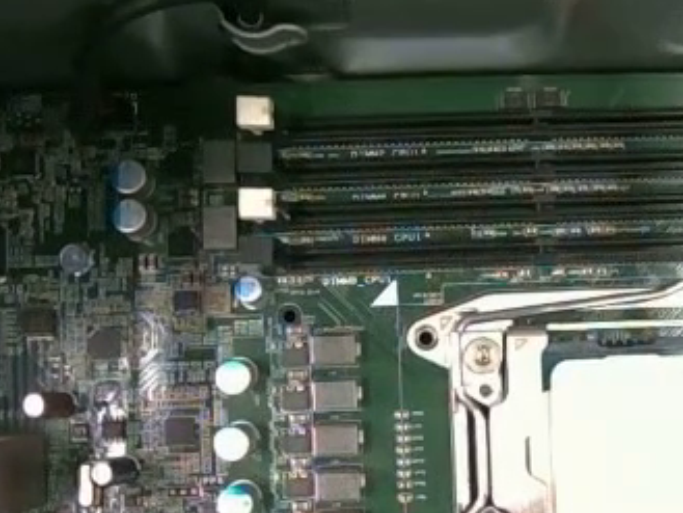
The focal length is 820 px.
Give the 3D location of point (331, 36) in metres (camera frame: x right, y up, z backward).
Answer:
(-0.002, 0.049, -0.192)

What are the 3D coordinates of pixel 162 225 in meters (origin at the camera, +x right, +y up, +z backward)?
(-0.042, 0.007, -0.203)

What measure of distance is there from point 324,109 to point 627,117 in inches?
2.87

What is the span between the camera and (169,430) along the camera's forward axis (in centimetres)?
19.5

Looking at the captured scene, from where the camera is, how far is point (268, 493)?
19.2 cm

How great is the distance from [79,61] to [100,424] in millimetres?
81

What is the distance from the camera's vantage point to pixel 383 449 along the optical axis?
191 mm

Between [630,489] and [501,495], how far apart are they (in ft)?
0.10

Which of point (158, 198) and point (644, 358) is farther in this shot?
point (158, 198)

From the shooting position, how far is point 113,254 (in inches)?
8.02

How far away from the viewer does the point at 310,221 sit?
7.74 inches

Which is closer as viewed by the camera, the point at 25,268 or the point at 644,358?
the point at 644,358

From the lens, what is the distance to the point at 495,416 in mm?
184

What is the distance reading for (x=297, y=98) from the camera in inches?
8.01

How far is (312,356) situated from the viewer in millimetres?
190

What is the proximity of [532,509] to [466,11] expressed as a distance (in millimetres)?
111

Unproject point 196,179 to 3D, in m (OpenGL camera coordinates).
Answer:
(-0.034, 0.018, -0.204)

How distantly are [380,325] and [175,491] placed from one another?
0.06 m

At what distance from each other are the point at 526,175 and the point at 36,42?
111mm

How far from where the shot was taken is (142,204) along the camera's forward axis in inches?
7.98
